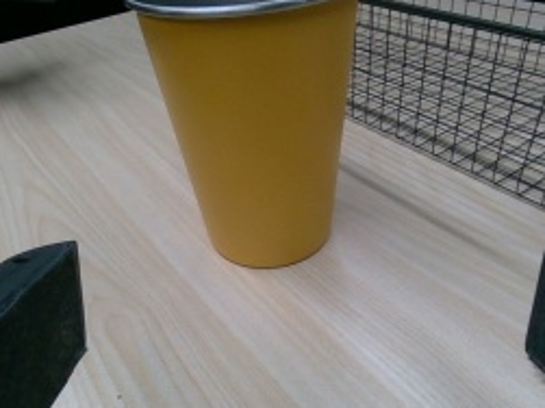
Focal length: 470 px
From where the picture was taken, point (328, 367) is about 17 cm away.
The range from the camera to point (520, 111) is 31 cm.
The depth at point (404, 98) is 34 cm.
